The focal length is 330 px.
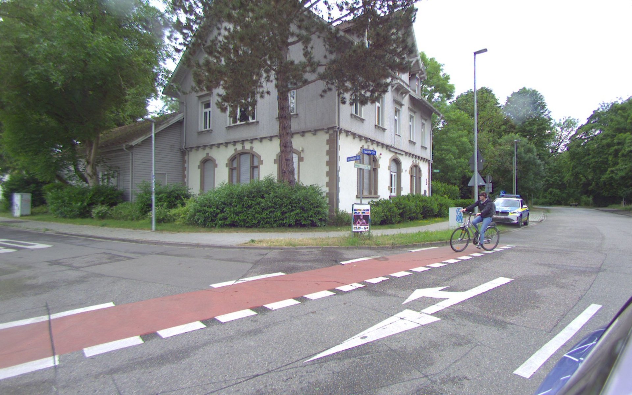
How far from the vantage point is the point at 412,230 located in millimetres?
14369

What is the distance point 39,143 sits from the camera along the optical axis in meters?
19.9

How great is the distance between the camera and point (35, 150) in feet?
65.4

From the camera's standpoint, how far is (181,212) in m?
14.8

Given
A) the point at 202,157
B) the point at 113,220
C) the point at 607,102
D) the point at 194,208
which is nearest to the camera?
the point at 194,208

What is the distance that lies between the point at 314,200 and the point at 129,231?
7.70m

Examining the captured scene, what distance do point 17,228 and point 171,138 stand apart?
10.2 m

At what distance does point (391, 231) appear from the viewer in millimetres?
13530

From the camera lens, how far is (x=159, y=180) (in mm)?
22573

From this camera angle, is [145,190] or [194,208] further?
[145,190]

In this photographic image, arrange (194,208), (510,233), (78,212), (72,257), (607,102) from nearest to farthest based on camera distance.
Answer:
(72,257), (194,208), (510,233), (78,212), (607,102)

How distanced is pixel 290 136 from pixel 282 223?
3.79 meters

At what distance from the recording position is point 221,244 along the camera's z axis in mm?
10117

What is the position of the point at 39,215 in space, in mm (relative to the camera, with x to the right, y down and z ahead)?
(-18549, 1438, 22270)

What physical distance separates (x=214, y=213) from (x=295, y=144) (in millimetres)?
6236

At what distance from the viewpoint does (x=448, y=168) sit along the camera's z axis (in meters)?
36.6

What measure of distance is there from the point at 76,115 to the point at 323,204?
15.7m

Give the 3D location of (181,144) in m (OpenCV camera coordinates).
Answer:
(-9.48, -3.43, 23.71)

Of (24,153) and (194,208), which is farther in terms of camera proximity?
(24,153)

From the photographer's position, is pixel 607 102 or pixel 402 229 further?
pixel 607 102

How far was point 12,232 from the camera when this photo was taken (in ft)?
46.7

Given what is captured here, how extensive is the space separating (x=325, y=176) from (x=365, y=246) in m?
7.00

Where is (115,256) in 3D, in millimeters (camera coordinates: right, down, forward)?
(-5158, 1592, 8588)
